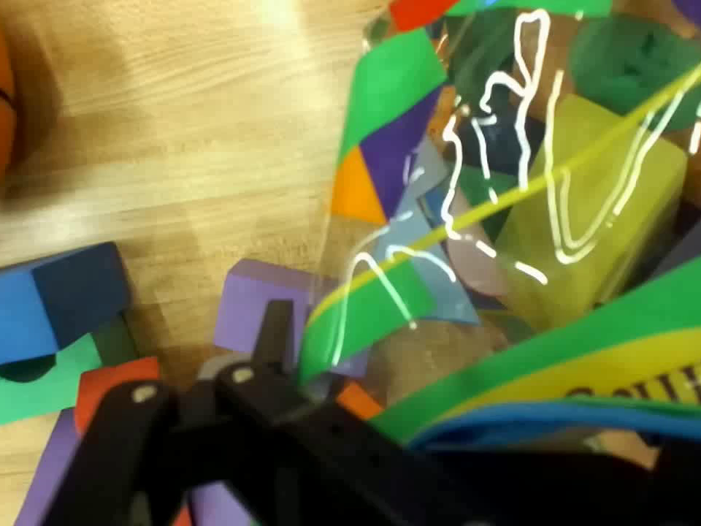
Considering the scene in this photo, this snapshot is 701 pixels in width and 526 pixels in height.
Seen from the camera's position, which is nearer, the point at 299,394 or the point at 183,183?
the point at 299,394

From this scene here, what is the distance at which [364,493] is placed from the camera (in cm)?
7.7

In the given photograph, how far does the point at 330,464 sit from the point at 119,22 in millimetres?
260

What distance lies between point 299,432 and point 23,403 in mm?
235

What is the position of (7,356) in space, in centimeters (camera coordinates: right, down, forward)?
(-14.1, 3.9, 21.9)

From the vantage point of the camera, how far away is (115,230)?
0.28 meters

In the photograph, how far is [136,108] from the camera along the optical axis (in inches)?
10.69

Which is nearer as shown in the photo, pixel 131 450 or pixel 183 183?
pixel 131 450

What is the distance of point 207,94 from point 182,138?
1.01 inches

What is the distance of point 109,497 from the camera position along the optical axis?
0.263 feet

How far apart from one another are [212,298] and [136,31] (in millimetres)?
140

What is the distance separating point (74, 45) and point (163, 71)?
0.05 meters

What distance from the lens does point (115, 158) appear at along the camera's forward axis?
27.7 cm

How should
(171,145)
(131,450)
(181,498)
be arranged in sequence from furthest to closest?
(171,145) → (181,498) → (131,450)

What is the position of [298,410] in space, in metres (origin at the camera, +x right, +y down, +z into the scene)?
(-0.009, 0.027, 0.096)

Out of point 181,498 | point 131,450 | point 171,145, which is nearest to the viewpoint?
point 131,450

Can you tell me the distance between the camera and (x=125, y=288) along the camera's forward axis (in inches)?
11.27

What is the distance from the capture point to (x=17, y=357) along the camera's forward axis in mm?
219

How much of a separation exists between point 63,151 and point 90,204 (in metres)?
0.03

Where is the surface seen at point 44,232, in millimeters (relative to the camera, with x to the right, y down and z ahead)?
(-164, -16, 286)

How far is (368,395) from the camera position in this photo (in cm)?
27.0

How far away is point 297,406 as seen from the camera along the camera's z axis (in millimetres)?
99

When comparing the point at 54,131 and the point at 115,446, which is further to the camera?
the point at 54,131
